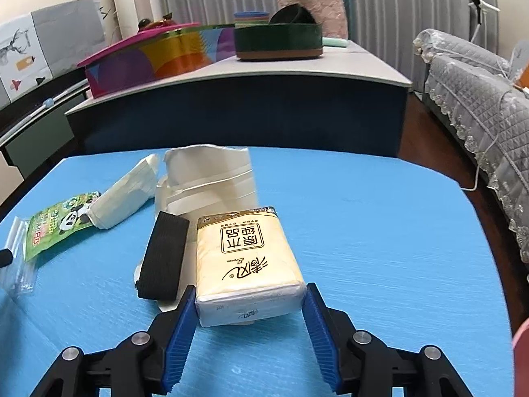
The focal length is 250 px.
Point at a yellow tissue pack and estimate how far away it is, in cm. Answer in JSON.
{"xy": [246, 261], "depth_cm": 12.2}
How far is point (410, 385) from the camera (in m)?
0.060
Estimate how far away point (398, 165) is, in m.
0.250
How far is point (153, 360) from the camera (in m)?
0.069
